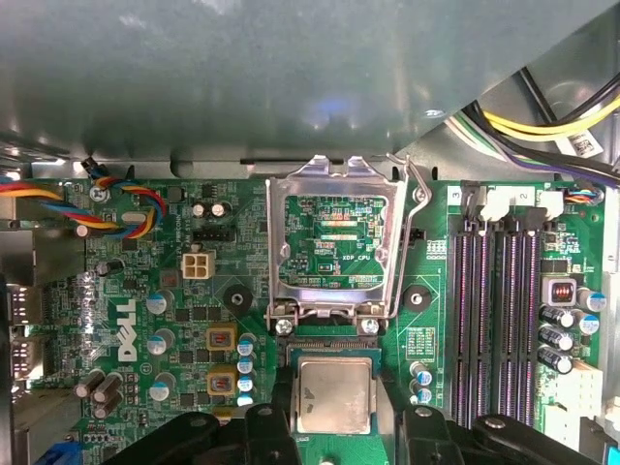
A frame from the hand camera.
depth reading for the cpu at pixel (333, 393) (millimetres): 155
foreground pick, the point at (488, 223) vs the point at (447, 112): point at (447, 112)
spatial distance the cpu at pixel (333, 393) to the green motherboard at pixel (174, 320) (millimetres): 72
